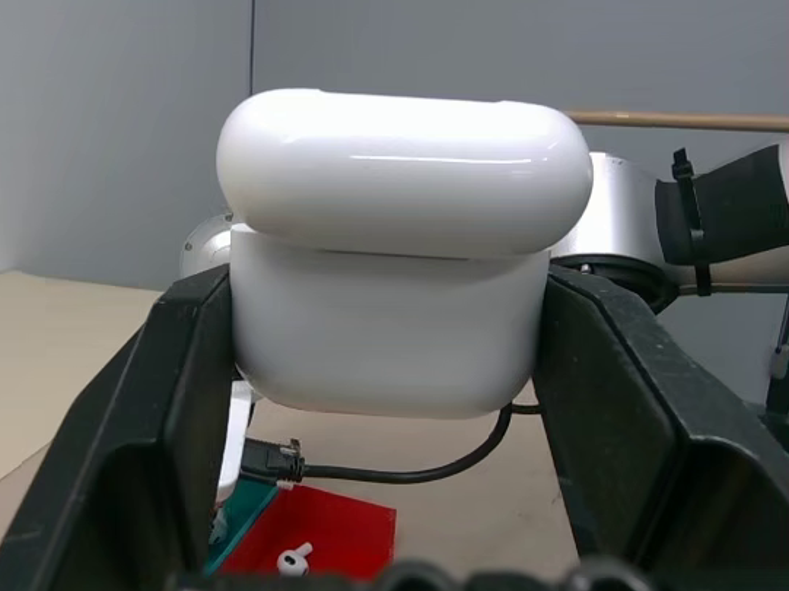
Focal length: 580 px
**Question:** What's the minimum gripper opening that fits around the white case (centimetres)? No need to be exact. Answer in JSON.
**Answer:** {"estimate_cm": 5}

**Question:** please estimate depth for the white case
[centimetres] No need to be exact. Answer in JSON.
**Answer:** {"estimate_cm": 8}

